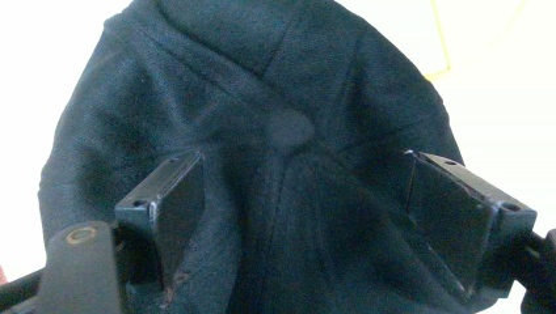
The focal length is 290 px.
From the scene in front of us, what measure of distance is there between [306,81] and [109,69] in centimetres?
7.1

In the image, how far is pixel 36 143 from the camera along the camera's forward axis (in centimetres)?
15.9

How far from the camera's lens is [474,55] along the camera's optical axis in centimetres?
17.7

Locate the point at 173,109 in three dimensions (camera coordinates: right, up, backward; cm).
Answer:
(-3.8, 1.8, -10.5)

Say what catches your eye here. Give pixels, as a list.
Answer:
- cap (262, 131)

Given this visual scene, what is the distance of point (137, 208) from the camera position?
6.5 cm

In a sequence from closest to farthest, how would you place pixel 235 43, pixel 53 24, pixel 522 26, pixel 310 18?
pixel 235 43 < pixel 310 18 < pixel 53 24 < pixel 522 26

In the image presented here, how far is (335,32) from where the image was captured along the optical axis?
0.127 meters

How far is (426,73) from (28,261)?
0.270 meters

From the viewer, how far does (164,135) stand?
0.112 metres

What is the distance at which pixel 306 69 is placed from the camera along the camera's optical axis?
0.111m

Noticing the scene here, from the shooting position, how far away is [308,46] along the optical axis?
0.125m

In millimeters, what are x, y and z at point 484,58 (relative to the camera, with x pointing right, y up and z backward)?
(131, 62, -179)

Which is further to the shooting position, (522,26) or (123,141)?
(522,26)

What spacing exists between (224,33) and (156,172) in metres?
0.054

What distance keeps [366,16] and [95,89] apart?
146 millimetres

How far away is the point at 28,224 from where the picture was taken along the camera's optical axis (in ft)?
0.550

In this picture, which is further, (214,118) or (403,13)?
(403,13)
